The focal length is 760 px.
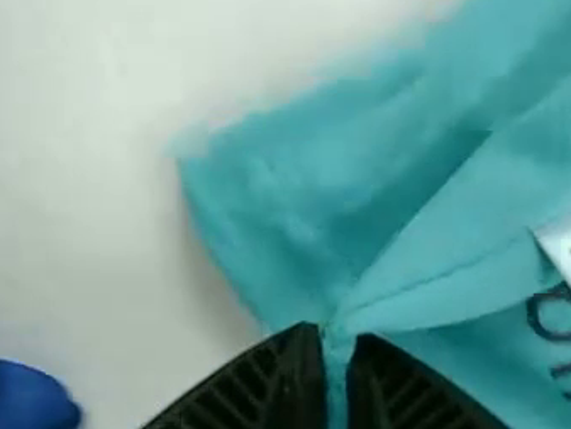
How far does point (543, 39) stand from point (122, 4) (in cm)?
9.0

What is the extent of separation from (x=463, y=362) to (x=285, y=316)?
1.46 inches

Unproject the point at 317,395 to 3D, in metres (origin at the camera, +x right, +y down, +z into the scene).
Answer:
(0.005, 0.029, 0.122)

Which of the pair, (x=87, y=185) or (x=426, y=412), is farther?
(x=87, y=185)

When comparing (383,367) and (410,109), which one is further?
(410,109)

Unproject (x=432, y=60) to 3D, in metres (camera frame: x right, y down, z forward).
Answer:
(0.029, -0.030, 0.149)

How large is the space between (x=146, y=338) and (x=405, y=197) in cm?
6.6

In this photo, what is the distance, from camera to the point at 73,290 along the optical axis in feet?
0.58

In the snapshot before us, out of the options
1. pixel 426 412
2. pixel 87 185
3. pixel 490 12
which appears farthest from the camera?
pixel 87 185

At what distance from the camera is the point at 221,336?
168mm

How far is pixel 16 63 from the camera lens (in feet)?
0.60

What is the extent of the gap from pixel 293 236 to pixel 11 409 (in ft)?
0.22

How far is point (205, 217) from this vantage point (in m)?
0.16

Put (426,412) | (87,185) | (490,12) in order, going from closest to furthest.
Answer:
1. (426,412)
2. (490,12)
3. (87,185)

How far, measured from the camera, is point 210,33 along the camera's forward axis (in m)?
0.17

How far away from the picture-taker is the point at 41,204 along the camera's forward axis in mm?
180

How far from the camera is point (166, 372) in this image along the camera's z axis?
0.17m

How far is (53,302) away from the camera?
17.9 centimetres

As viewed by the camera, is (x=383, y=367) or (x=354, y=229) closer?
(x=383, y=367)

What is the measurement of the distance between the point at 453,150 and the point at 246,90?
4.7 centimetres

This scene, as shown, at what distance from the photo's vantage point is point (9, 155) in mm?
182

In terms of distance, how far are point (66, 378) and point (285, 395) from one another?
0.265 ft

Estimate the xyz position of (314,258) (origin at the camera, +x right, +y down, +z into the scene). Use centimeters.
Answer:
(0.6, 0.9, 15.4)
